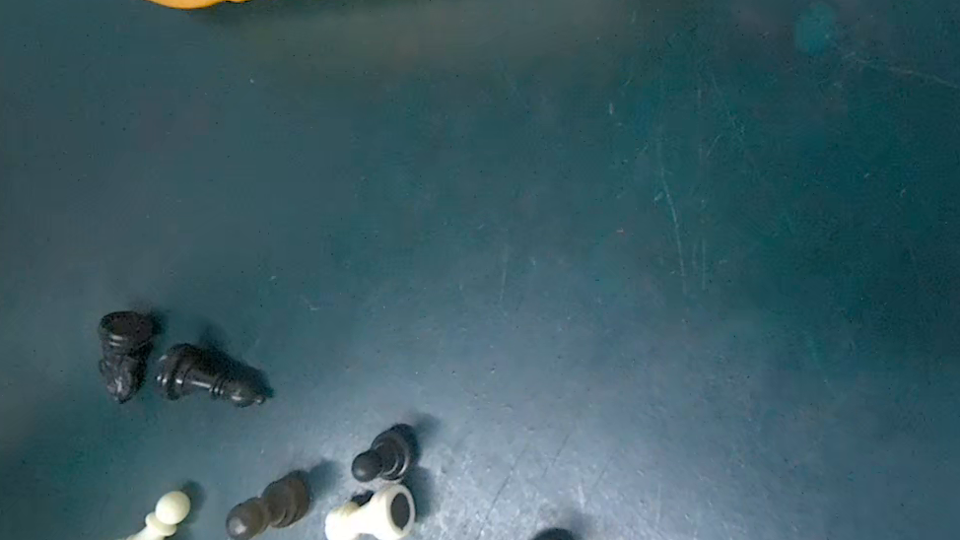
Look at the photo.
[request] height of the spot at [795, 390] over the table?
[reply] ~0.0 centimetres.
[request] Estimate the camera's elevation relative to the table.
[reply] ~21.9 centimetres.
